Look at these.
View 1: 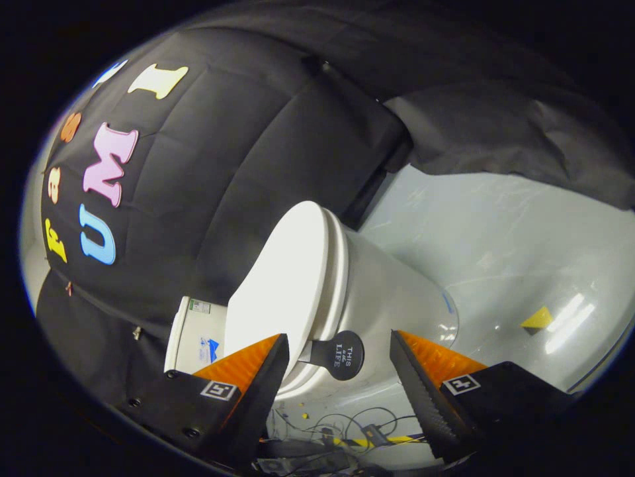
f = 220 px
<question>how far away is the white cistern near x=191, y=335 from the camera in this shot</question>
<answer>16.8 inches</answer>
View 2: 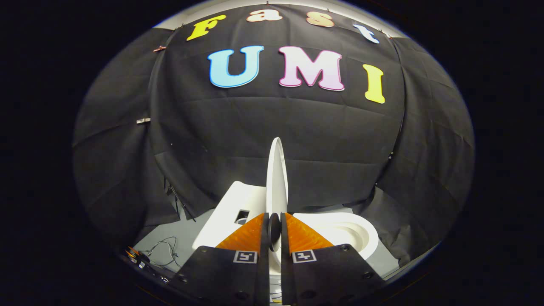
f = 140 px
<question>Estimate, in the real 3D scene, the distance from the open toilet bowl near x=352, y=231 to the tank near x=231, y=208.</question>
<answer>21.0 inches</answer>
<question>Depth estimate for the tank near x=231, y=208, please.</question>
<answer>15.8 inches</answer>
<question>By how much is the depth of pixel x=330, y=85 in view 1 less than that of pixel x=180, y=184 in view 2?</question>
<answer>11.0 inches</answer>
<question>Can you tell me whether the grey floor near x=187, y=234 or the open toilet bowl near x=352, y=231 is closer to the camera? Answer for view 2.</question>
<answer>the open toilet bowl</answer>
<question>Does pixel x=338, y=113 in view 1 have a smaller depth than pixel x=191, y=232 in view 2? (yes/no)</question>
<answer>yes</answer>
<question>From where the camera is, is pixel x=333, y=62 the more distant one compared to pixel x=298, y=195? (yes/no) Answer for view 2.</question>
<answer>no</answer>
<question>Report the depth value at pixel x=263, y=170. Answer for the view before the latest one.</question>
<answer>26.2 inches</answer>
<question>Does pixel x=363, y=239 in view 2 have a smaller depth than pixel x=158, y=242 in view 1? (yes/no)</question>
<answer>yes</answer>
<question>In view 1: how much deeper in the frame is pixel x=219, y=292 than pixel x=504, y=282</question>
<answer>22.5 inches</answer>
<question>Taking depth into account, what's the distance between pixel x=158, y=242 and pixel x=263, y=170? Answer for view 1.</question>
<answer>21.9 inches</answer>
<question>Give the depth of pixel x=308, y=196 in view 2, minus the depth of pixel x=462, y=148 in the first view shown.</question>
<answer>15.4 inches</answer>
